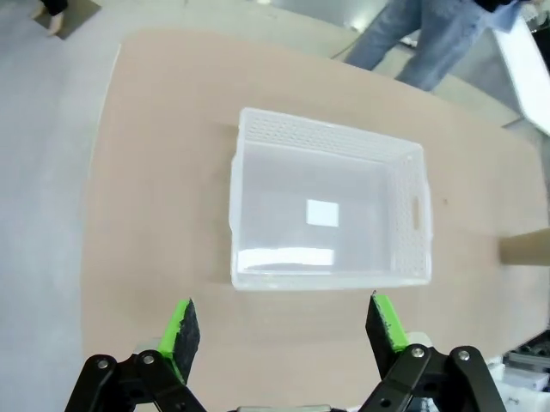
In this picture, how far from the camera is point x=498, y=157 in centimetres? Leave out the unit. Answer: 63.2
Check if point x=21, y=161 is closer to camera than point x=197, y=146. (yes/no) Answer: no
Please compute the straight-line distance between point x=372, y=199 and point x=48, y=106. Answer in centimetres. Leave out the unit. Answer: 139.3
What distance is point x=372, y=199 from the camera at in centimetres? Leave out the unit. Answer: 48.6
Which is the closer of the two, point x=41, y=11 or point x=526, y=285? Answer: point x=526, y=285
What distance separates point x=48, y=106 from the camera in centimetres? Leave out the unit. Answer: 108.4
how far away is point x=498, y=157 from point x=197, y=146
Answer in centimetres. Leave out the unit. Answer: 70.5
Can you estimate how far point x=21, y=161 is from point x=526, y=285 in centimetres? Leave out the unit. Answer: 184.6
